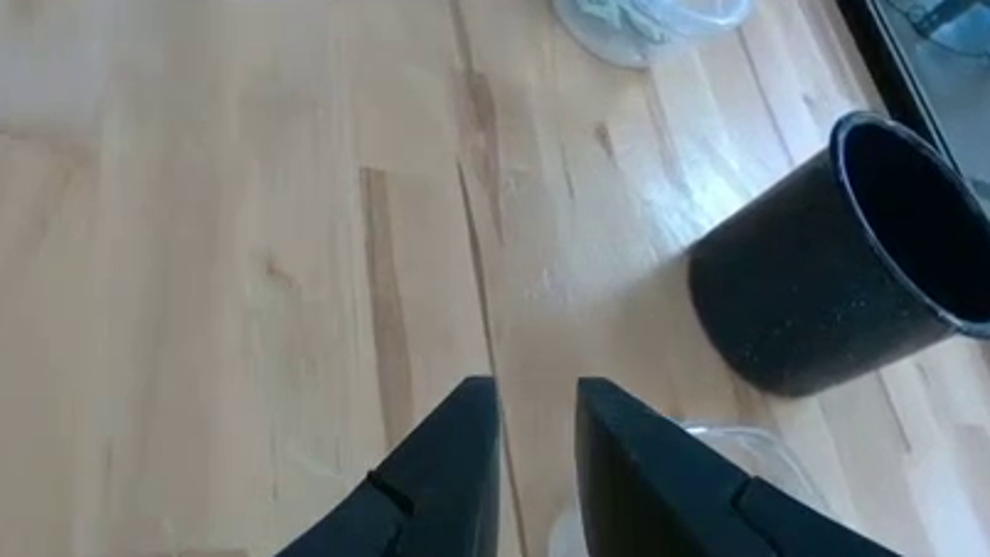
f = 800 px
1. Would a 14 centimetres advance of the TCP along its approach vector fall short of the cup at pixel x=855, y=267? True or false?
true
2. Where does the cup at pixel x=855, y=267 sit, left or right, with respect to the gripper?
right
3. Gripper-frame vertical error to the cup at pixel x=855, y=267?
down: 4.0 centimetres
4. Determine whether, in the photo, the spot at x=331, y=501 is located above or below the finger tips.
below
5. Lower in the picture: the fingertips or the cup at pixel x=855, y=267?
the fingertips
